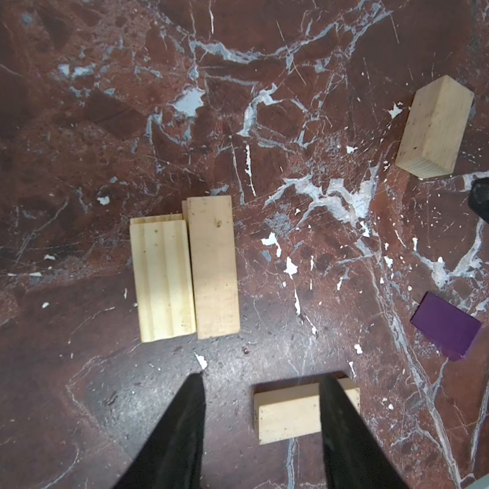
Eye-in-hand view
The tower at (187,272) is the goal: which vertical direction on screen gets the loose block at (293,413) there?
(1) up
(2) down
1
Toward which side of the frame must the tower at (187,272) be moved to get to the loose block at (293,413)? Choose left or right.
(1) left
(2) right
2
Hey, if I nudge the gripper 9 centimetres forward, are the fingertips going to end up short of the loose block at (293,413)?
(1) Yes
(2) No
2
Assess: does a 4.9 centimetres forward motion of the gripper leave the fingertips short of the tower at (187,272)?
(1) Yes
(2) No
1
